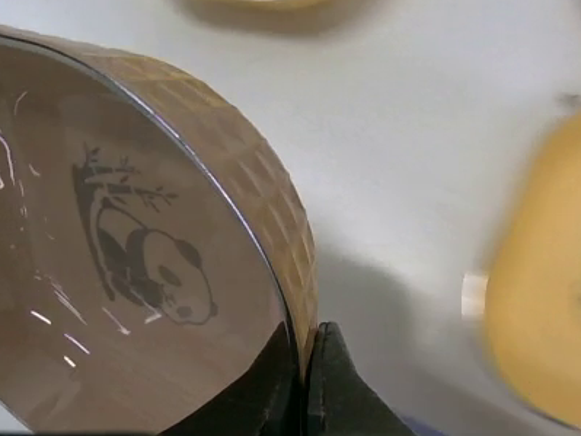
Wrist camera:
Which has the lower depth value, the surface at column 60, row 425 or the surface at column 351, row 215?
surface at column 60, row 425
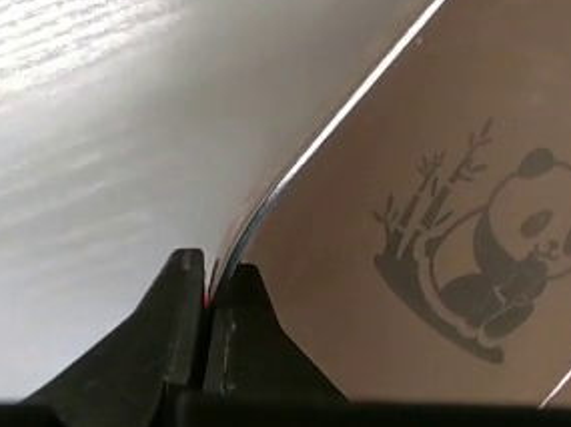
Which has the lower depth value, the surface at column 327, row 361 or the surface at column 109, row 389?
surface at column 109, row 389
